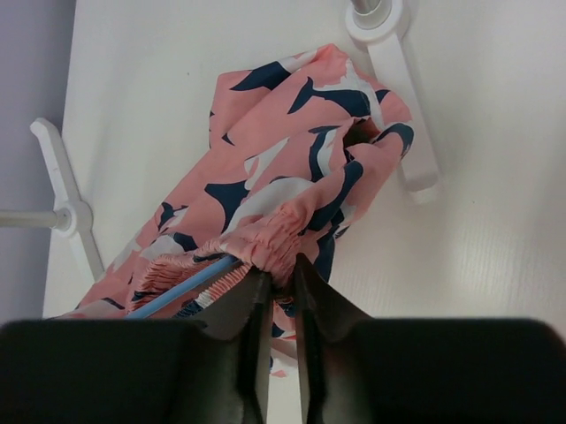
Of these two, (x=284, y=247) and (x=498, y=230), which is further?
(x=498, y=230)

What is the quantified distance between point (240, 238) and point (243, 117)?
259 millimetres

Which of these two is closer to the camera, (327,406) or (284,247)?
(327,406)

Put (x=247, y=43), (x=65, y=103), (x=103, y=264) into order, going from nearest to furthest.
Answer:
(x=247, y=43), (x=103, y=264), (x=65, y=103)

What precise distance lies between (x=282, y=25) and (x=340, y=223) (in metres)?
0.318

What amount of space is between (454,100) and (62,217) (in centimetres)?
54.1

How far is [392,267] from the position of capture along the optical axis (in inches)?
13.30

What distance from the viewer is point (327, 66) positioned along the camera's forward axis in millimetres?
331

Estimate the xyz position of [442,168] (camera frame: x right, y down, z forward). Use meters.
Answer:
(0.145, -0.044, 0.321)

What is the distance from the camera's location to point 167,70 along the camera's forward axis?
18.69 inches

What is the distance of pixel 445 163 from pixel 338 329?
292 mm

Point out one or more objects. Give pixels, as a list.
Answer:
- hanger (178, 292)
- shorts (292, 150)

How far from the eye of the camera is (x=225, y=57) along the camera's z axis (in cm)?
43.2

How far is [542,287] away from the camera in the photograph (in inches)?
11.21

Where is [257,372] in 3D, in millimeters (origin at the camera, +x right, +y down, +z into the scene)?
(-7, 39, 85)

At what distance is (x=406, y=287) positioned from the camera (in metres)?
0.332

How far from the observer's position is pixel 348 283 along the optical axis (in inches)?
14.02

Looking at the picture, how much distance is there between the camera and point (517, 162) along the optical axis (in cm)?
29.5
